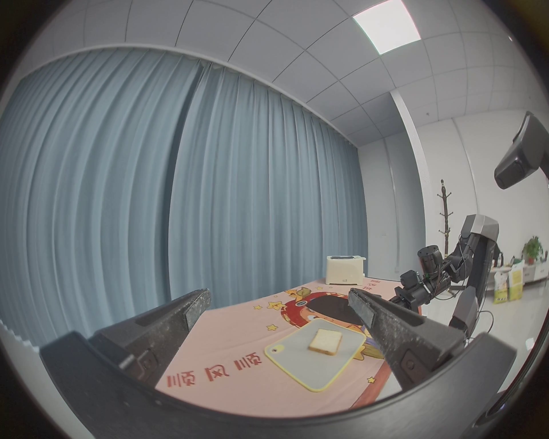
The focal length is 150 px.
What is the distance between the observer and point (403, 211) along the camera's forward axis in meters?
2.215

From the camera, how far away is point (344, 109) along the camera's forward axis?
1.841 m

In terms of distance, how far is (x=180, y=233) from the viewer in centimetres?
87.1

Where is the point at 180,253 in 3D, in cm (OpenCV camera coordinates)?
(-62.4, 23.3, 85.4)

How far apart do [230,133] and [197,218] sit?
2.579 ft

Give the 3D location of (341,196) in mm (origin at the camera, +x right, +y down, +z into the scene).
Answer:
(1038, -333, 2185)

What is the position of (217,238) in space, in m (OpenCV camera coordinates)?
(-0.433, 0.157, 1.052)

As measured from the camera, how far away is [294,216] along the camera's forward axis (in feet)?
4.970

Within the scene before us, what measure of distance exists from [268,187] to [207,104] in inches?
37.06

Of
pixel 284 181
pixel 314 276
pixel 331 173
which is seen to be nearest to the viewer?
pixel 284 181

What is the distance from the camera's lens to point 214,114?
41.04 inches

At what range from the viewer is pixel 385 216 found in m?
2.514

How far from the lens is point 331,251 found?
1.889 meters

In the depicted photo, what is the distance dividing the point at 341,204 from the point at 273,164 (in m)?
1.328

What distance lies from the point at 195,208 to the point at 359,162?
335.8cm

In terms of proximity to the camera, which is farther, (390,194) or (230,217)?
(390,194)

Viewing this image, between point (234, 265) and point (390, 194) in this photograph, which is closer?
point (234, 265)

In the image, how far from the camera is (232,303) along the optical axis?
1.038 metres

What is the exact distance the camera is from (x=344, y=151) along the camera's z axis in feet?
8.112

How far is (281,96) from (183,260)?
2127 millimetres

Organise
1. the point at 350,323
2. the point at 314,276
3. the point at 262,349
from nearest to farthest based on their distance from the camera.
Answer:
the point at 262,349
the point at 350,323
the point at 314,276

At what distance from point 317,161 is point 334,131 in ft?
3.567

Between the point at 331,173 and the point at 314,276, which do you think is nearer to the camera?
the point at 314,276
